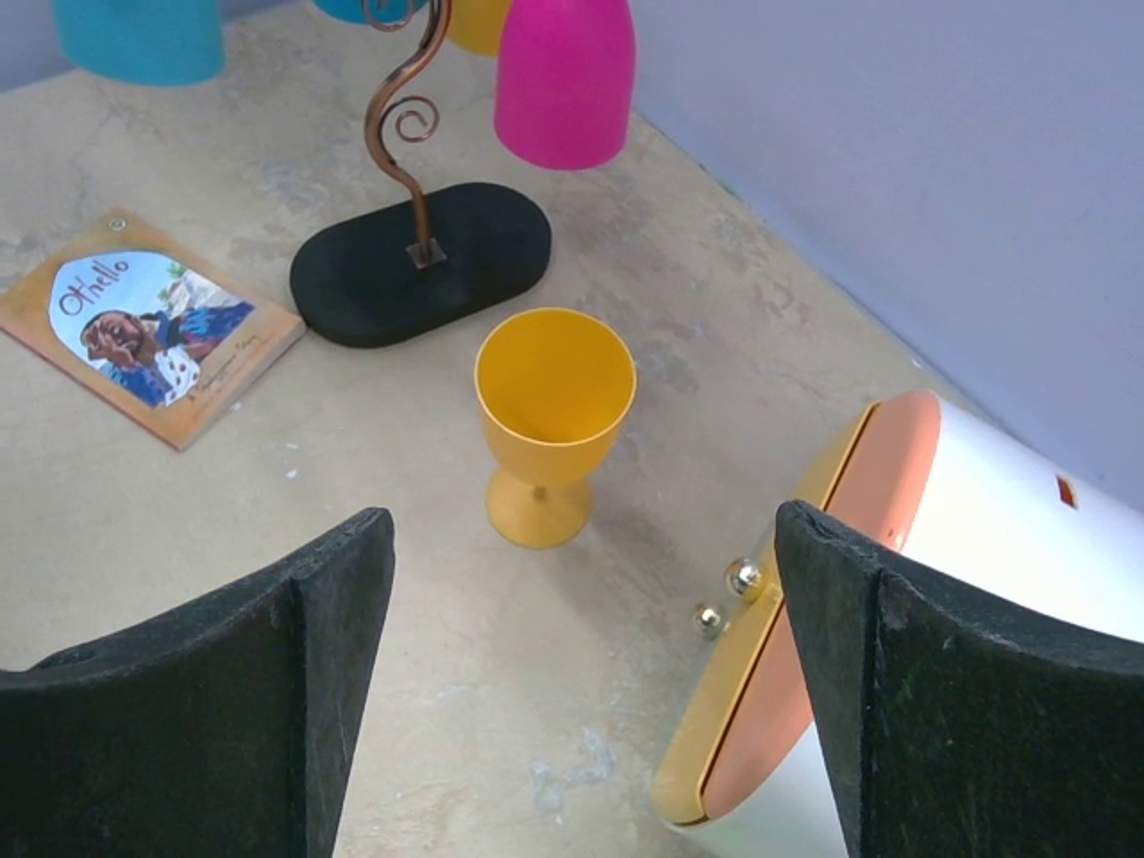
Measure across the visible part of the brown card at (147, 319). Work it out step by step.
True size ≈ 13.5 cm
Endpoints: (97, 392), (194, 252)
Size in pixels = √((194 - 97)² + (392 - 252)²) = 170 px
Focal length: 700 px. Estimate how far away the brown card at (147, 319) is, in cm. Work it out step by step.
Depth = focal length · true size / size in pixels = 700 · 13.5 / 170 = 55.6 cm
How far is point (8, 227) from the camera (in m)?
0.560
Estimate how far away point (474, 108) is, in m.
0.691
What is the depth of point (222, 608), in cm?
9.1
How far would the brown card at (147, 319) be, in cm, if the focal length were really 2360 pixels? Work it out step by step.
Depth = focal length · true size / size in pixels = 2360 · 13.5 / 170 = 187.4 cm
